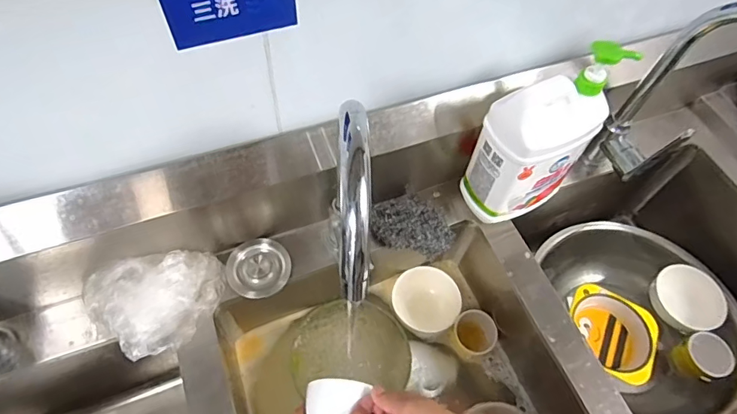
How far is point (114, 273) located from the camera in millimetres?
565

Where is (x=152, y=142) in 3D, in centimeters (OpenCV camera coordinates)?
(-33.0, -9.8, 71.8)

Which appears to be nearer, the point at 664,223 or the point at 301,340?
the point at 301,340

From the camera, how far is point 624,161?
0.711 m

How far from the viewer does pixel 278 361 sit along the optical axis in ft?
2.408

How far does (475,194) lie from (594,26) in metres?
0.318

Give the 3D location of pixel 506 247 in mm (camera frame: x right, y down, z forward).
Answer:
(201, 59, 684)

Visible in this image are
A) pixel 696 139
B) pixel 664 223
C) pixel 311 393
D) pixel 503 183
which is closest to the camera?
pixel 311 393

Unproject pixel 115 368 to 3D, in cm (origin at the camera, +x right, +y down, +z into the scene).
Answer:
(-37.4, 23.8, 69.4)

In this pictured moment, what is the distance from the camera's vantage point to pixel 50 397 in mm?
679

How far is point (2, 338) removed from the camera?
0.561 metres

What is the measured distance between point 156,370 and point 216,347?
254 millimetres

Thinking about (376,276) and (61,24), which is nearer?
(61,24)

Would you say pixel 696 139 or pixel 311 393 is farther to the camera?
pixel 696 139

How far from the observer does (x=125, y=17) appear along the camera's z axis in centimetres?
66.4

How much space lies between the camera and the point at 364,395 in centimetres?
50.7

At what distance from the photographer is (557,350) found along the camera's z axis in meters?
0.614

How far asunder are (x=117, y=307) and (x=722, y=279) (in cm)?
99.1

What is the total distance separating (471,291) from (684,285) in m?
0.373

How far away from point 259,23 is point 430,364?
561 millimetres

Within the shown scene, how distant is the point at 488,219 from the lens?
0.670m

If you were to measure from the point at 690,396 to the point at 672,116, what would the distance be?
485 mm

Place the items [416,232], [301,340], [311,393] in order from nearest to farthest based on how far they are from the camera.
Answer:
1. [311,393]
2. [416,232]
3. [301,340]
